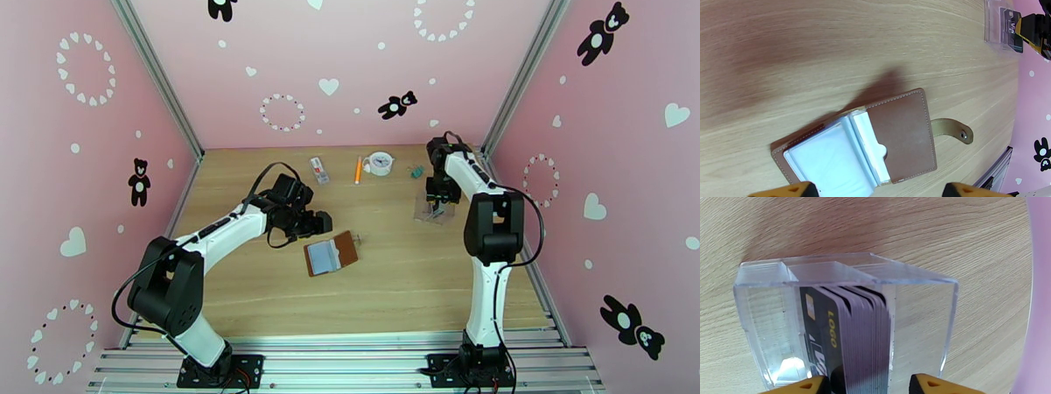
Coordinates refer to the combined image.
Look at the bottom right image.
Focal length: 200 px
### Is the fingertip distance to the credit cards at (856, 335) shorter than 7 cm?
Yep.

